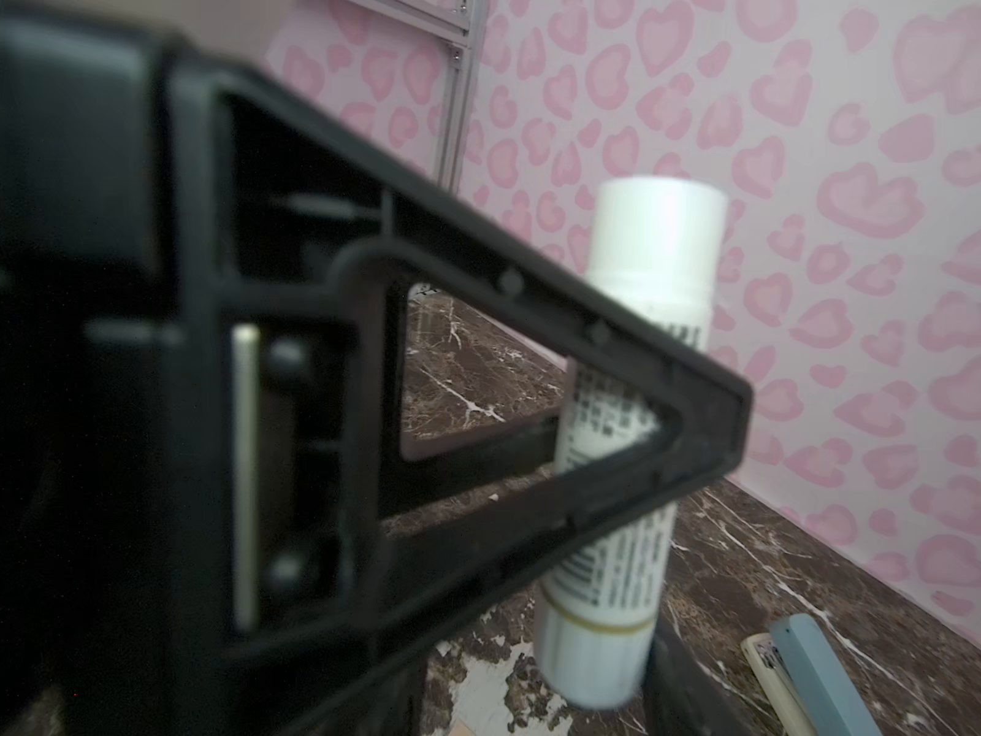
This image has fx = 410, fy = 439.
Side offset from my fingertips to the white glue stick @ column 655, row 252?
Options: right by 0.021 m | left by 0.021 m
right by 0.021 m

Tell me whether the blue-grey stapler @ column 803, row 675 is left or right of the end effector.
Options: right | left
right

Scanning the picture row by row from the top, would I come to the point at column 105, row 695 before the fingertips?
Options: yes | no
no

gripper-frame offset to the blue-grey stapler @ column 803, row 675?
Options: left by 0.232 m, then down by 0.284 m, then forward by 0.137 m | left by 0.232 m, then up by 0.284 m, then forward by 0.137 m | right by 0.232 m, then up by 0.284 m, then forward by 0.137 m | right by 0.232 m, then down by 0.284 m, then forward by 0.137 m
right by 0.232 m, then down by 0.284 m, then forward by 0.137 m

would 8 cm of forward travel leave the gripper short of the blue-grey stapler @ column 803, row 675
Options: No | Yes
Yes

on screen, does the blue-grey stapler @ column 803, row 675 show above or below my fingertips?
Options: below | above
below

